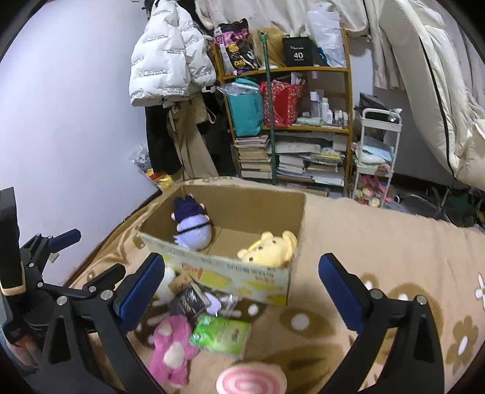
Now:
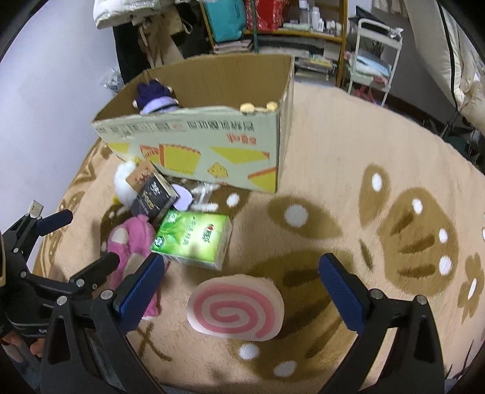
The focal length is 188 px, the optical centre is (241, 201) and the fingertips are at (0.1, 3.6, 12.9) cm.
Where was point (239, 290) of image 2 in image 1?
[255, 372]
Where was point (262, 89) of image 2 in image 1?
[280, 220]
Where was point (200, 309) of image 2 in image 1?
[227, 384]
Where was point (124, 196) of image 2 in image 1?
[163, 295]
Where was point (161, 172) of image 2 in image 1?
[196, 282]
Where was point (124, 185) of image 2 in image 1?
[165, 288]
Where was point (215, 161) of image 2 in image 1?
[243, 286]
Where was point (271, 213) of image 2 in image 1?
[282, 321]
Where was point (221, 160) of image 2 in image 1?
[247, 286]
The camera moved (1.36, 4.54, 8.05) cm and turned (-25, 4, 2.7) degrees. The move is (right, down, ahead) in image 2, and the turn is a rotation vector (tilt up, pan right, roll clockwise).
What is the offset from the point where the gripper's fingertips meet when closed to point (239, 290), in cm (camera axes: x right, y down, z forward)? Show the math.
In image 1: (255, 372)
Lens distortion: too large to triangulate
Estimated depth ≈ 13.1 cm
Right of the camera ≈ -0.2 cm
Down from the camera ≈ 6.7 cm
Offset = (right, down, depth) - fingertips = (-0.2, 6.7, 13.1) - (0.1, 3.6, 12.9) = (-0.3, 3.1, 0.2) cm
If I closed now, would that point be between the fingertips? no
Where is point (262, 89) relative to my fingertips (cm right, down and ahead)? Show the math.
In image 1: (280, 220)
Lens distortion: too large to triangulate
Estimated depth ≈ 23.1 cm
Right of the camera ≈ 2.9 cm
Down from the camera ≈ -15.9 cm
Offset = (right, down, depth) - fingertips = (2.9, -15.9, 23.1) - (0.1, 3.6, 12.9) = (2.8, -19.5, 10.2) cm
If I closed now, would that point be between the fingertips? no
